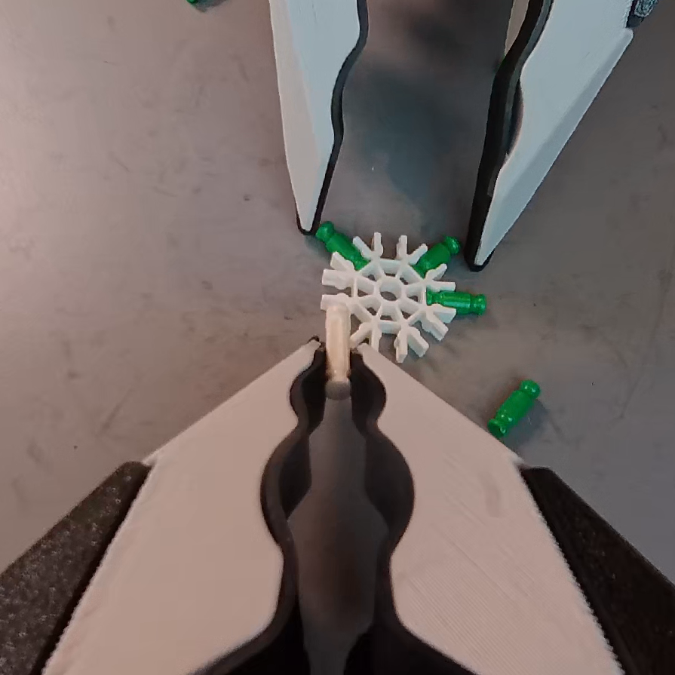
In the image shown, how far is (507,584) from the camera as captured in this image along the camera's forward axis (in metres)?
0.073

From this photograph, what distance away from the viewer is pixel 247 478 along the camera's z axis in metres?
0.092

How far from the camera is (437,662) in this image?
63 mm

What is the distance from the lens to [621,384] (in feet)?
0.575

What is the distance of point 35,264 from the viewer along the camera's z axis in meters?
0.167

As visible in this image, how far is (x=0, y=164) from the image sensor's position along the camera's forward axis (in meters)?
0.179

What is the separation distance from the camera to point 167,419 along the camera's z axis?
15.3 centimetres

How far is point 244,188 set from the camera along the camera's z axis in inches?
7.35
